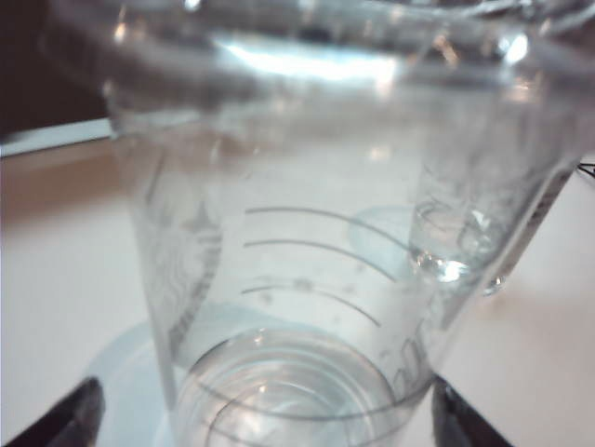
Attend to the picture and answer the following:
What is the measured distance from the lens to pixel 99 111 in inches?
14.14

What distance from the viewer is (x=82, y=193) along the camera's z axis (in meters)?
0.30

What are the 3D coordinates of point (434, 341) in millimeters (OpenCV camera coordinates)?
(67, 61, 220)

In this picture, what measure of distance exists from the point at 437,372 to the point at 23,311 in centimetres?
20.0

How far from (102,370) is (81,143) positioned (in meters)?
0.26

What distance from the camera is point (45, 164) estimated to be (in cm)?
33.0

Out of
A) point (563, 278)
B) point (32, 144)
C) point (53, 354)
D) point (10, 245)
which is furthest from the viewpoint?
point (32, 144)

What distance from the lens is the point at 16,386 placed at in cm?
16.8

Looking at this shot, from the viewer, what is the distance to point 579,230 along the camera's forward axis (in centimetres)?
35.3

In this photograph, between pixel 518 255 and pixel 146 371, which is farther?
pixel 518 255

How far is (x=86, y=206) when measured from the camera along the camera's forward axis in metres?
0.29

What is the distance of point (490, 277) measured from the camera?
0.27 metres

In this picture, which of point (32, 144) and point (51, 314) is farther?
point (32, 144)

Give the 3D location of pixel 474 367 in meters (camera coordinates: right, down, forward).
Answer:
(0.083, 0.070, 0.209)

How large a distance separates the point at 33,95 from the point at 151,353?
240 mm

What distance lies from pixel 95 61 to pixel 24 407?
26.4 centimetres

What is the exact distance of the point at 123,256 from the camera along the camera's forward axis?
246mm

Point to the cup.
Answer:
[307,234]
